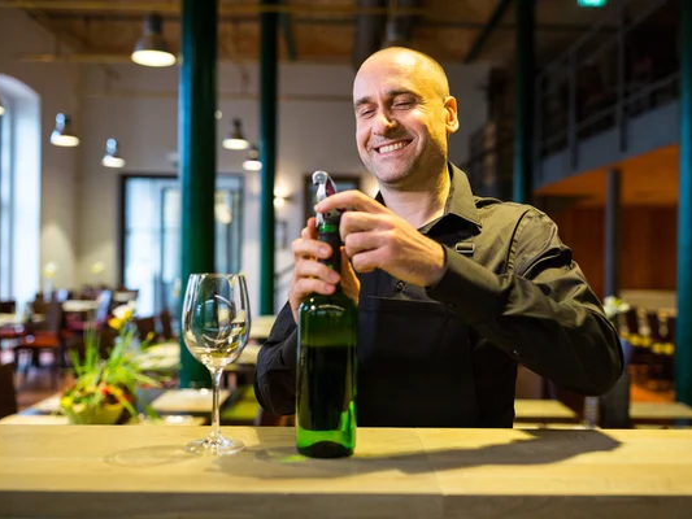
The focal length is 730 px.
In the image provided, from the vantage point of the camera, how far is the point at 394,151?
1.34 meters

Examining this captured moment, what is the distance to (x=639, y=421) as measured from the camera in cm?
400

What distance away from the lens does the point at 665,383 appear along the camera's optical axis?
8.53 meters

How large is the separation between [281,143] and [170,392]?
36.5ft

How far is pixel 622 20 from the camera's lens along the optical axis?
7.67 meters

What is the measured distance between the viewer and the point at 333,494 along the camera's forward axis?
796 mm

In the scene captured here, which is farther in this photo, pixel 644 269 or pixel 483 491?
pixel 644 269

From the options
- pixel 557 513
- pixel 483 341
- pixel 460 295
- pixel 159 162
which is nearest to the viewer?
pixel 557 513

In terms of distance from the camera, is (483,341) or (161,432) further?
(483,341)

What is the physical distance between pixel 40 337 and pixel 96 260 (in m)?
5.77

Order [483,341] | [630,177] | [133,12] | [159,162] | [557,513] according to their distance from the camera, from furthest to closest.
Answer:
1. [159,162]
2. [133,12]
3. [630,177]
4. [483,341]
5. [557,513]

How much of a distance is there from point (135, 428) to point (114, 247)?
1391cm

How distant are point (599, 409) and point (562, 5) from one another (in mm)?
9579

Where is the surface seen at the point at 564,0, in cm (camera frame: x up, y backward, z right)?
(401, -1126, 338)

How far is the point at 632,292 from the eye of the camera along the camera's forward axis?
14749 millimetres

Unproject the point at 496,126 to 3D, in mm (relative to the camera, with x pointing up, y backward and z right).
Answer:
(2279, -12477, 2579)

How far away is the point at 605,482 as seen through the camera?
0.84m

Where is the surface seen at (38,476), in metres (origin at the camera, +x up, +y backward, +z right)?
(-0.25, -0.86, -0.36)

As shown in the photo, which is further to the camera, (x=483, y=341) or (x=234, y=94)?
(x=234, y=94)

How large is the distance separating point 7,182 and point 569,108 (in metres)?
8.84

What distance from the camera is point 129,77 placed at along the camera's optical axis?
47.6 feet

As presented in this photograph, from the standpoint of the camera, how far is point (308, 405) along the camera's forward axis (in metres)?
0.96

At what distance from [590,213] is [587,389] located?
49.5ft
